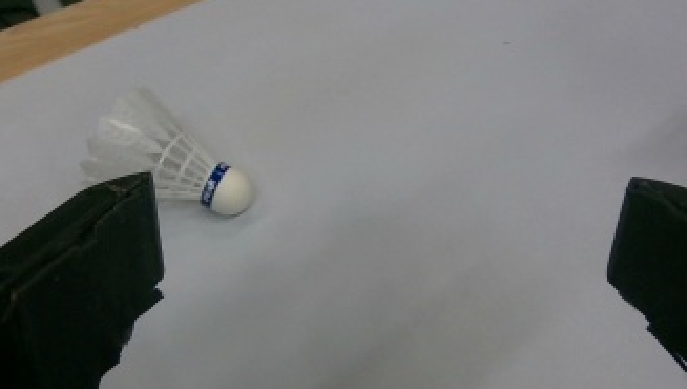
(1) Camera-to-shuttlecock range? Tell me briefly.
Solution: Approximately 9.2 inches.
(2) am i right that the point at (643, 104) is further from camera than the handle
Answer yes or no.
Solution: I don't see any handle in this image.
